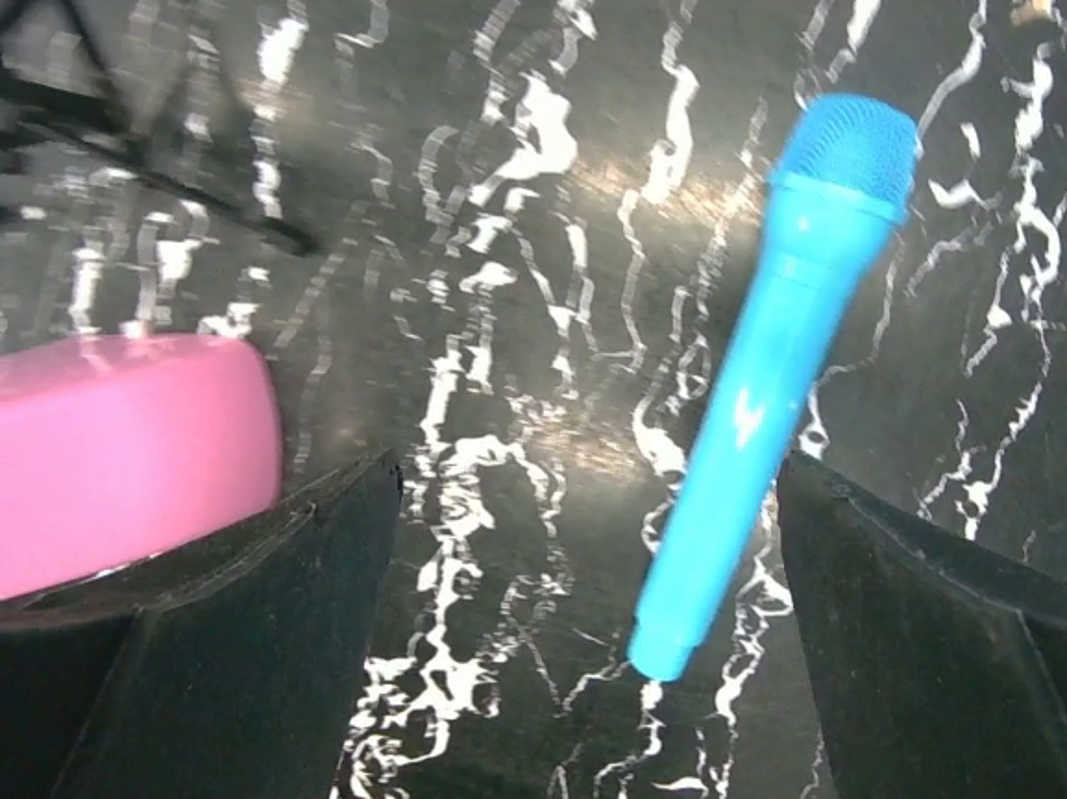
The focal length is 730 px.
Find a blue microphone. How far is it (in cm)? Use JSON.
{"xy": [840, 184], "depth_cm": 23.6}
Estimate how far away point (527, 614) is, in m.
0.335
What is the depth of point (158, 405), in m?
0.285
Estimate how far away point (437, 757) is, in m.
0.357
